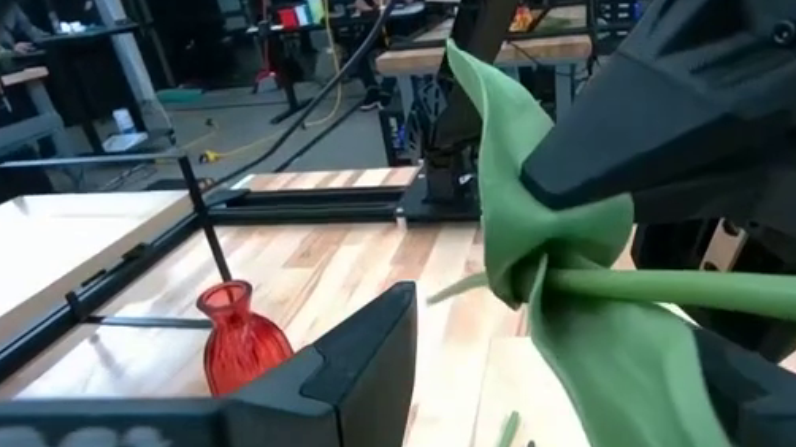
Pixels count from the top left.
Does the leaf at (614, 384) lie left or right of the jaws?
right
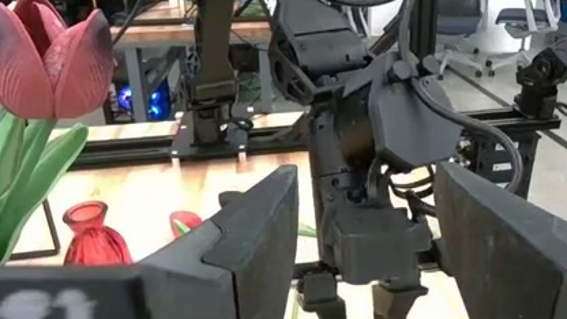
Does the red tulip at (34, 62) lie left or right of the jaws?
left
